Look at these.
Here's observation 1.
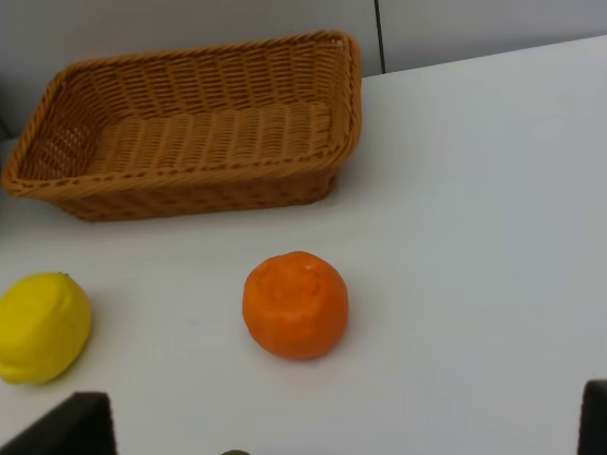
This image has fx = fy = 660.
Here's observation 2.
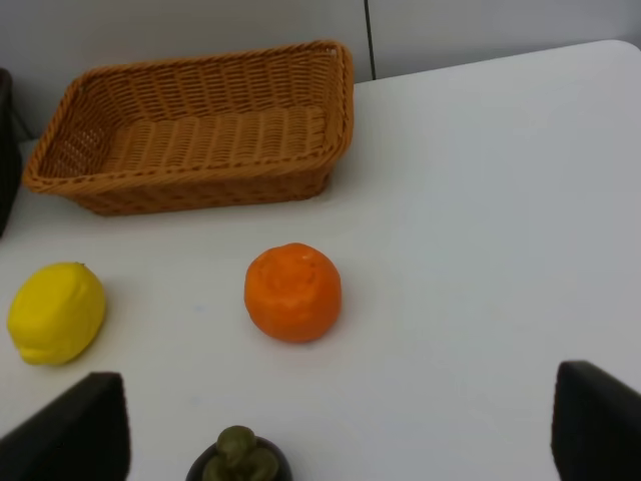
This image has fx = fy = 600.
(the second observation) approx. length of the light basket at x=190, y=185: 291 mm
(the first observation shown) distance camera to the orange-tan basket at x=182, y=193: 523 mm
